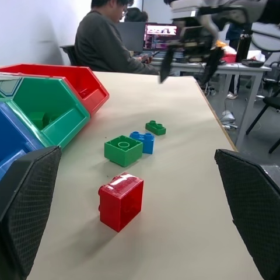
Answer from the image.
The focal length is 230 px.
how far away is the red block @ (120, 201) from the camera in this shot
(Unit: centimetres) 16.7 cm
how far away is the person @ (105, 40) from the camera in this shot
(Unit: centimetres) 103.7 cm
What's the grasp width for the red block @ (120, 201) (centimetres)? 4.6 cm
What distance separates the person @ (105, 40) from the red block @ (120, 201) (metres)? 1.004 m
